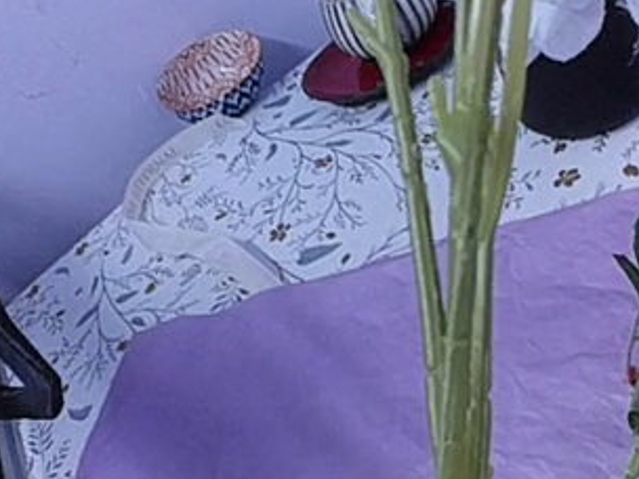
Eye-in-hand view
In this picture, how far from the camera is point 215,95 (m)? 0.671 m
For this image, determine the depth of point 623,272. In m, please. 0.328 m
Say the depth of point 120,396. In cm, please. 45.9 cm
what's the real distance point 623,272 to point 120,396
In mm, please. 323 mm
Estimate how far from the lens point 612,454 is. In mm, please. 266 mm
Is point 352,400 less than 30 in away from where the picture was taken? yes
